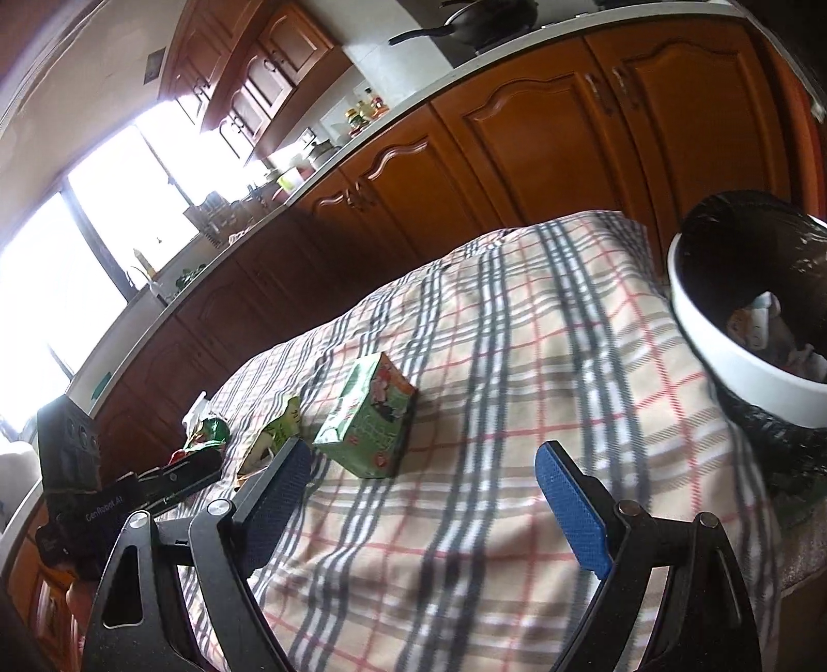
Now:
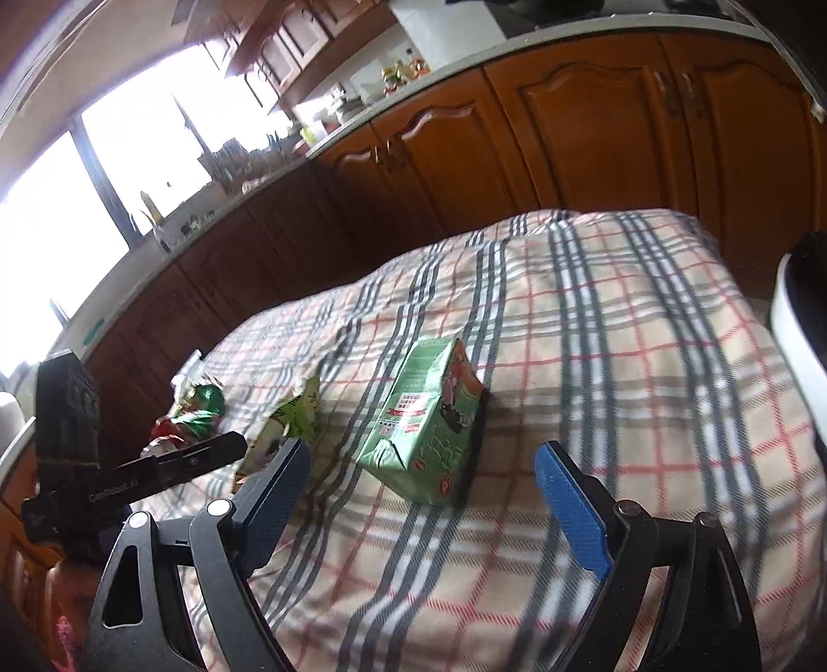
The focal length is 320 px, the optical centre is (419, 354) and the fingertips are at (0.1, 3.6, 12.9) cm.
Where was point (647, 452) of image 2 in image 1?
[531, 418]
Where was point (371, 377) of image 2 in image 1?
[340, 394]
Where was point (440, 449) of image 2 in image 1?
[374, 433]
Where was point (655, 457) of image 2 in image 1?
[537, 422]
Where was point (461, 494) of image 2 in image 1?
[395, 467]
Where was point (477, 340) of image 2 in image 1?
[414, 353]
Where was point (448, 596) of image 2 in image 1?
[379, 539]
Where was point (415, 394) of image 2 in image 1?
[354, 395]
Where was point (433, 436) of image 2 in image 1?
[367, 423]
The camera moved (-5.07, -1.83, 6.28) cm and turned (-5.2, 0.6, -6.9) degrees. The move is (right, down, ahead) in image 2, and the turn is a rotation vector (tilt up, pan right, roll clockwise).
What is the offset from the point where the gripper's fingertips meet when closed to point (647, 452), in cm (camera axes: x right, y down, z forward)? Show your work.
Same point in image 1: (531, 418)
Lens distortion: too large to triangulate
Depth ≈ 12.2 cm
Right of the camera ≈ 11.2 cm
Down from the camera ≈ 4.8 cm
From the fingertips = (right, down, depth) - fingertips = (11.2, 4.8, 12.2) - (0.1, 3.6, 12.9) = (11.1, 1.2, -0.7) cm
Between the fingers? no
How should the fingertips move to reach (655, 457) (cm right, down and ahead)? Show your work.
Same point in image 1: (537, 422)
Lens distortion: too large to triangulate
Depth ≈ 11.8 cm
Right of the camera ≈ 11.5 cm
Down from the camera ≈ 5.0 cm
From the fingertips = (right, down, depth) - fingertips = (11.5, 5.0, 11.8) - (0.1, 3.6, 12.9) = (11.4, 1.4, -1.1) cm
Between the fingers? no
